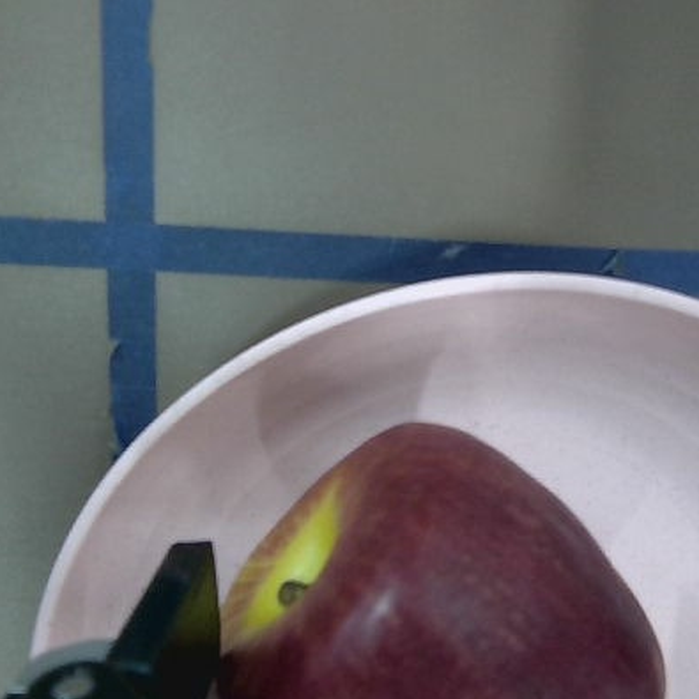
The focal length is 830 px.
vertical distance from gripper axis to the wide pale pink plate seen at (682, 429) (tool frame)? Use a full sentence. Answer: In the eye-in-hand camera, the up/down gap between the gripper's aim and the wide pale pink plate is 1.9 cm up.
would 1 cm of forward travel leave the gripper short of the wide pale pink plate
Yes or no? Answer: Yes
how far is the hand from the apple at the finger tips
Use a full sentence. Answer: Distance from the claw tips to the apple is estimated at 4.0 cm.
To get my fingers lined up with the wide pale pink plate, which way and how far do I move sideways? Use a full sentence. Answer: Compared with the fingertips, the wide pale pink plate sits off to the side by 4.9 cm to the right.
